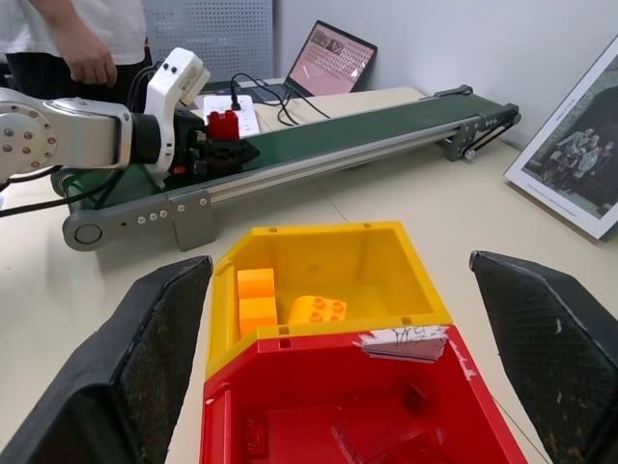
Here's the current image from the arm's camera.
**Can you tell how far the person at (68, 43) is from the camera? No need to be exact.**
73 centimeters

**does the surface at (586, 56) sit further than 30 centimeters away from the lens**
yes

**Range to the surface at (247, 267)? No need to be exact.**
35 centimeters

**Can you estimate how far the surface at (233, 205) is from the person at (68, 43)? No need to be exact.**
55 centimeters

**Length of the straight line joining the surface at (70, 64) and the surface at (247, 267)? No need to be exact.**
69 centimeters

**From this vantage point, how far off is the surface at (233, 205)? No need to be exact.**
49 centimeters

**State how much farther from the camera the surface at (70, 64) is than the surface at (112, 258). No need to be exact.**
35 centimeters

